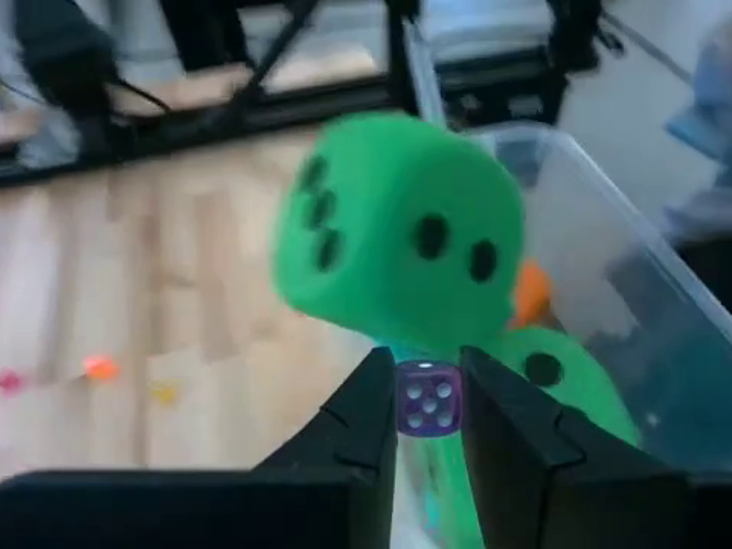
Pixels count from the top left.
Question: What distance is point (581, 159) from the camera at? Reply in plain English.
Answer: That's 31.6 centimetres.

Question: Which of point (227, 77) and point (105, 436) is the camera farther from? Reply in plain English.
Answer: That's point (227, 77).

Question: Of point (185, 141) and point (29, 424), is the latter farther from the camera? Write 1 for yes and 0 for no.
Answer: 0

Question: Find the real distance, not the image one, between point (227, 77) and point (105, 436). Reply in plain English.
Answer: Around 51.0 centimetres.

Question: how far away is point (3, 311) from the camera in this shot
Reply in plain English.
Answer: Estimated at 45.5 centimetres.

Question: what is distance between point (3, 311) and point (29, 424)
Reply in plain English.
Answer: Approximately 13.1 centimetres.

Question: Compute the norm of the vector from point (581, 159) to point (151, 432). Reply in plain English.
Answer: My estimate is 36.0 centimetres.

Question: Give me the depth of point (151, 432). Reply in plain English.
Answer: Around 37.0 centimetres.

